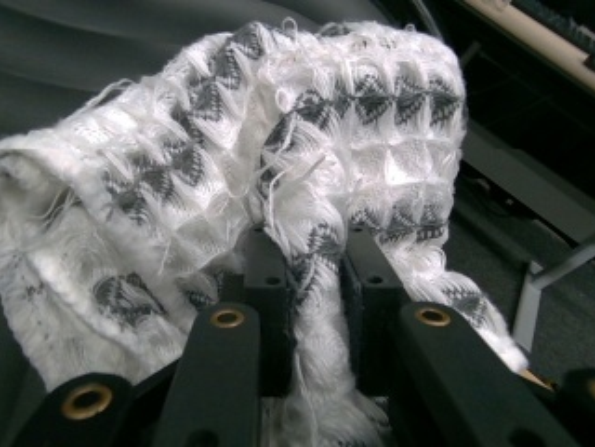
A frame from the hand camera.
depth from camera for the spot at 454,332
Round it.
7 centimeters.

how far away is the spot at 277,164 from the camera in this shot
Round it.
10 centimeters.

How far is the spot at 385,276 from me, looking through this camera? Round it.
8 centimeters.

